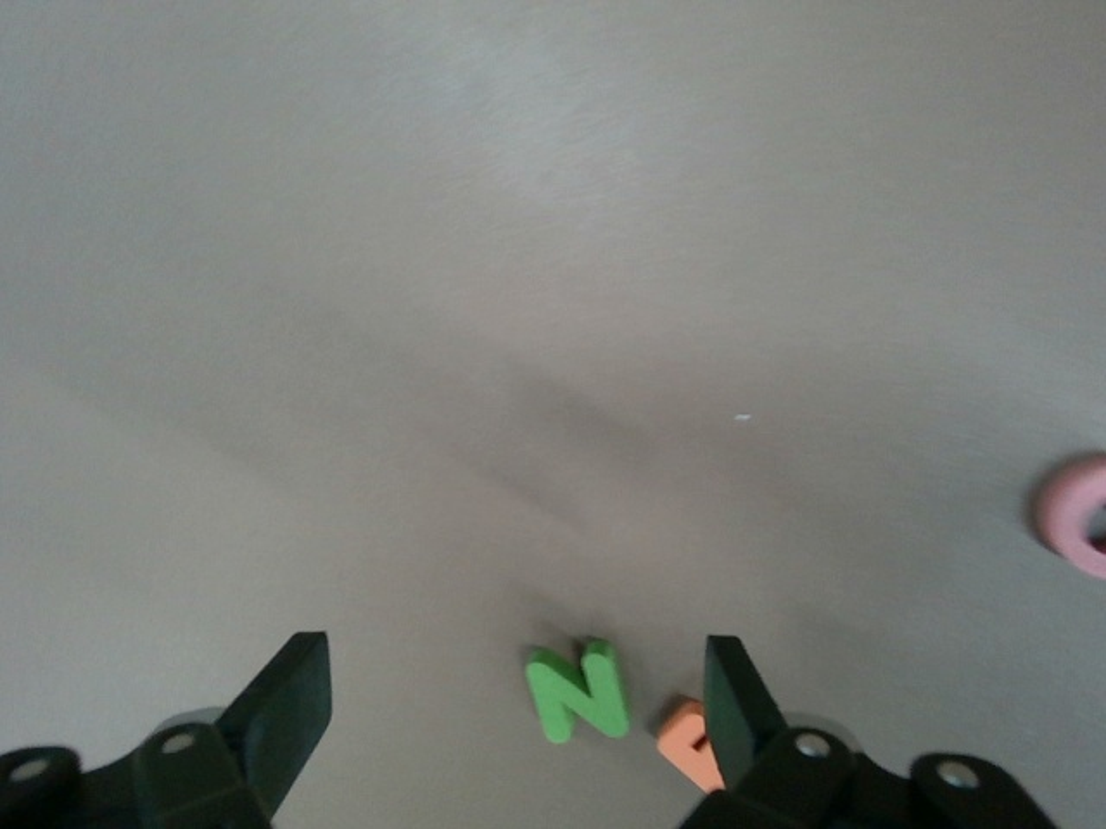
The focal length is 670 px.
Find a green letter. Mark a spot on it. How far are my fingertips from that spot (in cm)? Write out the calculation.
Where the fingertips would meet: at (516, 675), depth ≈ 16.4 cm
Green letter: at (590, 691), depth ≈ 22.8 cm
Forward = object depth - fingertip depth = 22.8 - 16.4 = 6.4 cm
Right of the fingertips ≈ 2.1 cm
Down from the fingertips ≈ 3.0 cm
Distance = √(forward² + right² + down²) = √(6.4² + 2.1² + 3.0²) = 7.4 cm
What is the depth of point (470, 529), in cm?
23.0
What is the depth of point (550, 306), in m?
0.209
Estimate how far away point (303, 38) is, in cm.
20.6
